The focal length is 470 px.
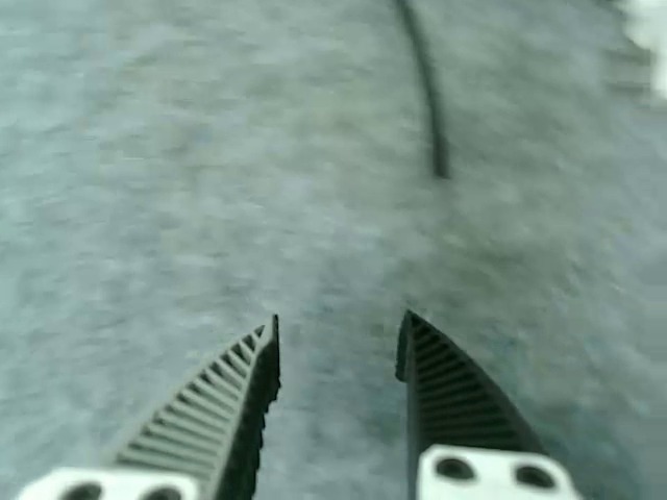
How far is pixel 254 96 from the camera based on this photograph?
18.9 cm

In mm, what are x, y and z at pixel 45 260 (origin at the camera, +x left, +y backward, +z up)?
(108, -179, -4)

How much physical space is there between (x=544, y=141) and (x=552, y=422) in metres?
0.098

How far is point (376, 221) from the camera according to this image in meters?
0.172

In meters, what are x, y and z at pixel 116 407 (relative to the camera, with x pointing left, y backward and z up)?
(0.074, -0.163, -0.054)

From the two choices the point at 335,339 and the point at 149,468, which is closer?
the point at 149,468

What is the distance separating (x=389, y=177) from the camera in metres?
0.176

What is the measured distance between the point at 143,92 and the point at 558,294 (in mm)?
176

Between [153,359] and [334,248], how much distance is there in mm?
75

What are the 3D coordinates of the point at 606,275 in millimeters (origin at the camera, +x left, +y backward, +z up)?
(-93, -161, -9)

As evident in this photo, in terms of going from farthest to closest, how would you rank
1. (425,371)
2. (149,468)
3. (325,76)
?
1. (325,76)
2. (425,371)
3. (149,468)

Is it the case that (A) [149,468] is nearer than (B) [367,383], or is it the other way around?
(A) [149,468]

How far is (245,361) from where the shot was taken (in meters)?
0.107

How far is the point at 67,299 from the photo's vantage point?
174 mm

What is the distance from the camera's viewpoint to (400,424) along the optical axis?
154mm

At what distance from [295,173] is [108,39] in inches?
4.11

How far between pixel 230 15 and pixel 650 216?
18.0cm

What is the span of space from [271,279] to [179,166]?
5.9 cm

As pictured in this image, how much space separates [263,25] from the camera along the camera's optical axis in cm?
19.7

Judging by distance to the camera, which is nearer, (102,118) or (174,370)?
(174,370)

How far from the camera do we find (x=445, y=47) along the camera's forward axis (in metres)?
0.187

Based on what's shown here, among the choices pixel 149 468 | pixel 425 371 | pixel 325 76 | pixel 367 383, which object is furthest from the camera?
pixel 325 76

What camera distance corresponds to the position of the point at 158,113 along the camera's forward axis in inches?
7.49
